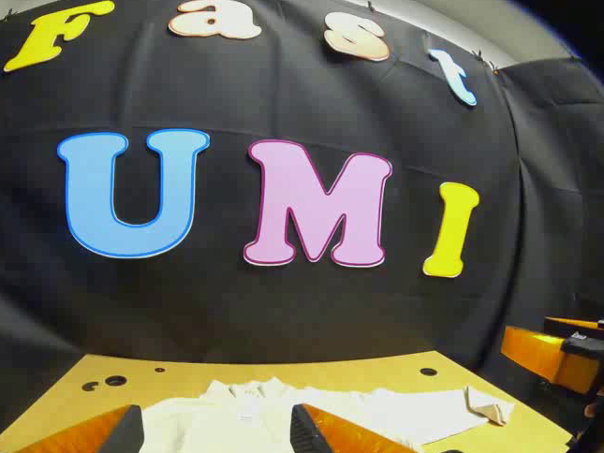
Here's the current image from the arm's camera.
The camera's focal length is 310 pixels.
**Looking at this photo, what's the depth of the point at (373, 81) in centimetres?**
74.4 centimeters.

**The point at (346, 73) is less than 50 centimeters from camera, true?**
No.

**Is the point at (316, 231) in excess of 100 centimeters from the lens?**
No.

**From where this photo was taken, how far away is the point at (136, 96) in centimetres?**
56.4 centimeters.

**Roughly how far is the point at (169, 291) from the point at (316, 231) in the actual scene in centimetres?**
37.4 centimeters.

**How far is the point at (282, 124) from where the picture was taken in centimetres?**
67.0 centimeters.

